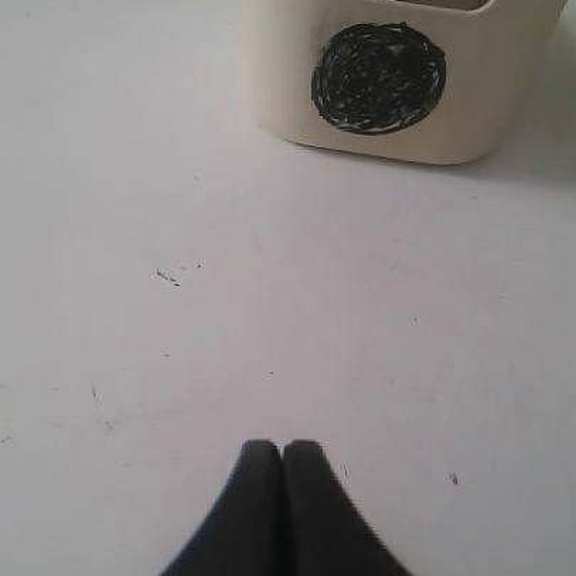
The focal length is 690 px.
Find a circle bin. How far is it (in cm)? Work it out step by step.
Location: (486, 82)
Endpoints: (249, 81), (528, 81)
Apparent span = 528 - 249 = 279 px
Physical span: about 14.7 cm
Depth = focal length * physical span / apparent span = 690 * 14.7 / 279 = 36.4 cm
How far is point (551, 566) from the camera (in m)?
0.235
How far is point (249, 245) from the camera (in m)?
0.335
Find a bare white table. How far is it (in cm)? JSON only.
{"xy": [34, 310], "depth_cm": 28.8}
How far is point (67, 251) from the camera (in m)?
0.316
